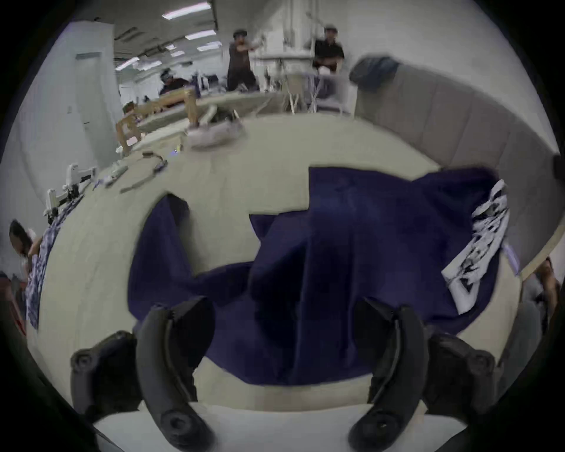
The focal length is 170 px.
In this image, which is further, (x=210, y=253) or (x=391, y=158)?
(x=391, y=158)

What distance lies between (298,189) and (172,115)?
1.822 metres

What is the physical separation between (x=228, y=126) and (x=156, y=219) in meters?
0.386

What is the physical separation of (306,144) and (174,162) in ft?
1.254

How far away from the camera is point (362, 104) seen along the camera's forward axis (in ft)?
2.248

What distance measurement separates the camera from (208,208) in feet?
0.851

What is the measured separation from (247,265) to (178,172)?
0.329 meters

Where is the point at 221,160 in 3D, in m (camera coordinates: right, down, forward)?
(-0.151, -0.163, 0.374)

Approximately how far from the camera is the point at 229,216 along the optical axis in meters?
0.247

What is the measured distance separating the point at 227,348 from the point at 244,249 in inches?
4.69

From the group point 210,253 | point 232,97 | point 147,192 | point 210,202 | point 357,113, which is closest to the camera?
point 210,253

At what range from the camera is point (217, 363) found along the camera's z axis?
11.4 centimetres

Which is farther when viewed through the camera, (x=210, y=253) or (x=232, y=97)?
(x=232, y=97)

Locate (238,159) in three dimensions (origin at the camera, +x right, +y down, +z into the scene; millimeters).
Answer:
(-106, -162, 372)

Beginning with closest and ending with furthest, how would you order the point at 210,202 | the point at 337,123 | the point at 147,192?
the point at 210,202 → the point at 147,192 → the point at 337,123

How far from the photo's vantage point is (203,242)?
216 mm

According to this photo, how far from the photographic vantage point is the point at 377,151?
0.411m

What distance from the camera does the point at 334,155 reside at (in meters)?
0.375

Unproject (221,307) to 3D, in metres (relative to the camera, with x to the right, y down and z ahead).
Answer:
(-0.063, 0.084, 0.153)

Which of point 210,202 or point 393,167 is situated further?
point 393,167

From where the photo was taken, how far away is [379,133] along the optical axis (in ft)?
1.799

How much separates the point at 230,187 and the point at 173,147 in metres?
0.431

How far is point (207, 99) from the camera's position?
150.0cm
